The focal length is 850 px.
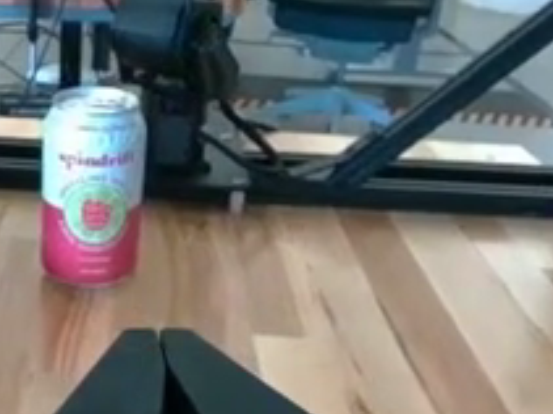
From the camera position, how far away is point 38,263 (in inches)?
22.60

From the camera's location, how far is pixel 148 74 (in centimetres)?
66.5

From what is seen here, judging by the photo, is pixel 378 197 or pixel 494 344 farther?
pixel 378 197

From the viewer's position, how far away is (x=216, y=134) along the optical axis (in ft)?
2.50

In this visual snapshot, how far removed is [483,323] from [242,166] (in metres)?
0.23

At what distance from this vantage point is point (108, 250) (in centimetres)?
54.1

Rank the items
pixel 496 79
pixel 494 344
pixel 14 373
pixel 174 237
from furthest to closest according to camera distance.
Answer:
pixel 496 79 → pixel 174 237 → pixel 494 344 → pixel 14 373

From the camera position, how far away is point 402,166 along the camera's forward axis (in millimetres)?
784

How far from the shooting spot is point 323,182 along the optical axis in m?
0.72

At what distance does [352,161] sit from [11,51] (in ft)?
5.05

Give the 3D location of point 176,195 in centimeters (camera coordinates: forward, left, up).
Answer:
(70.0, 8.3, 1.0)

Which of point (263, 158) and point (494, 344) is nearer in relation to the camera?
point (494, 344)

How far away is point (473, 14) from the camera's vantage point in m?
4.52

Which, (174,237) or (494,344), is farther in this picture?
(174,237)

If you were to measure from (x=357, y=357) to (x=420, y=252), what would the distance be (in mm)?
166

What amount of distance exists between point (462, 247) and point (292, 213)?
0.13 metres

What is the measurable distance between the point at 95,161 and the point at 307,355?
0.17 meters

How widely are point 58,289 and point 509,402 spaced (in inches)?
10.86

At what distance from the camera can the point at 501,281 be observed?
25.52 inches

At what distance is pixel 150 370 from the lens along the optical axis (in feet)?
0.29

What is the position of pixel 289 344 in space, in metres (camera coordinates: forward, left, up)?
(0.528, -0.006, -0.083)

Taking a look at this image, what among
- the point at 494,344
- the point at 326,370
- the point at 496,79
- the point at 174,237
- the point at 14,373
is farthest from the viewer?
the point at 496,79

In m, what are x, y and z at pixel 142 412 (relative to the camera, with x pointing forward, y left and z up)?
(0.078, 0.012, -0.019)
